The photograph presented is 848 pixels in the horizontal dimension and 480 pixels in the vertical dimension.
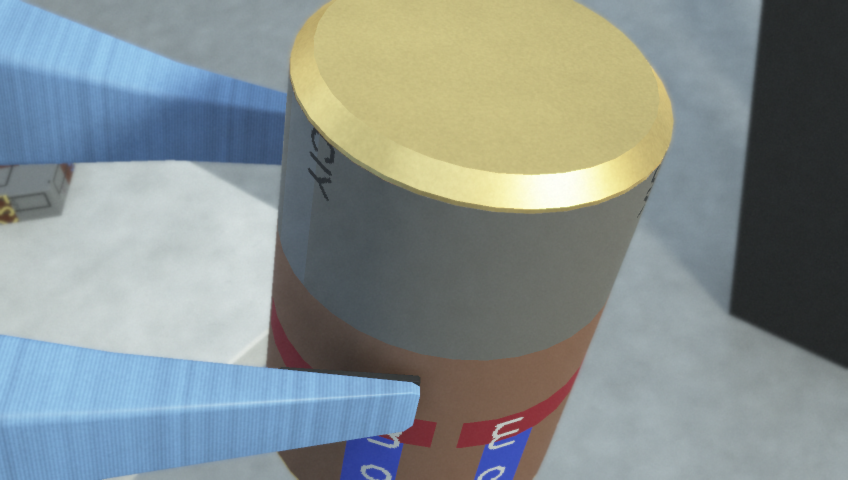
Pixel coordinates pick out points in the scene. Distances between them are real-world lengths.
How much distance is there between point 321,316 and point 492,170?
53 mm

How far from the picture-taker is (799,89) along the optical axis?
140.5cm

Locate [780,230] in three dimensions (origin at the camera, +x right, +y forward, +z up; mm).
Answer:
(536, 1578, 14)

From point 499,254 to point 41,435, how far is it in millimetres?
85

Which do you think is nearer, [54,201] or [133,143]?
[133,143]

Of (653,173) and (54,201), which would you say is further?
(54,201)

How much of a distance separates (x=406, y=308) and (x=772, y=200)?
1.458 m

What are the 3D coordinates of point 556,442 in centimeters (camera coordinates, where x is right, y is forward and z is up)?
(20.6, 163.1, -31.5)

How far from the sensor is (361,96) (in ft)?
0.602

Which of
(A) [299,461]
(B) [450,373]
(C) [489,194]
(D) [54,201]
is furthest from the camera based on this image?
(D) [54,201]

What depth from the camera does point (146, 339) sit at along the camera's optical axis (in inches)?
28.78

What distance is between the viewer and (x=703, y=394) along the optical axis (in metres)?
1.662

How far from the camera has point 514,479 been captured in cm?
24.3

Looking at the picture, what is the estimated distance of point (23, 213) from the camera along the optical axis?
0.838 m

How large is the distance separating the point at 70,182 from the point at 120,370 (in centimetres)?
73.0

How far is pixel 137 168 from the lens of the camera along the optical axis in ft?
2.880

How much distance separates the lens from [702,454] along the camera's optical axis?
1.582m
